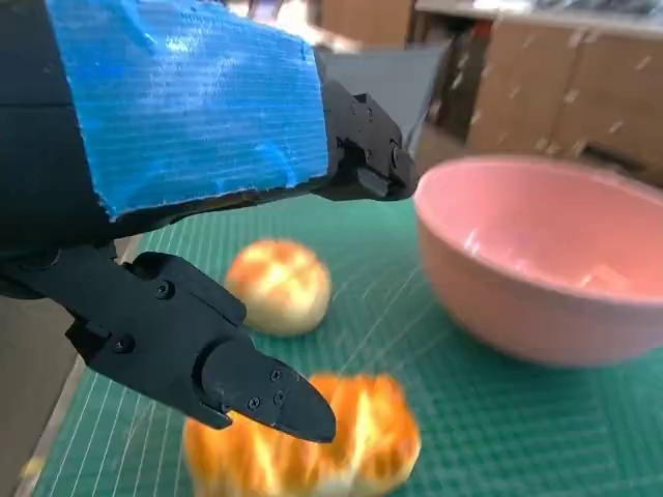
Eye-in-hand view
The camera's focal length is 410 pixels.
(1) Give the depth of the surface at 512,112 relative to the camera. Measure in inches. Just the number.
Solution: 93.8
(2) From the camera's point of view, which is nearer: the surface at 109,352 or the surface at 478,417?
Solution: surface at 109,352
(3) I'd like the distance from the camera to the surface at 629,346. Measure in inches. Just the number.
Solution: 8.6
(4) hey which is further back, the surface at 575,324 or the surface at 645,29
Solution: surface at 645,29
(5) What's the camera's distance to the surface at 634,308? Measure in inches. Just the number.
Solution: 7.6
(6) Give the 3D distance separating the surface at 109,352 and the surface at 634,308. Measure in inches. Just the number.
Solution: 8.7
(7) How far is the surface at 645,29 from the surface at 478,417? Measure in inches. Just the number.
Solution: 87.5
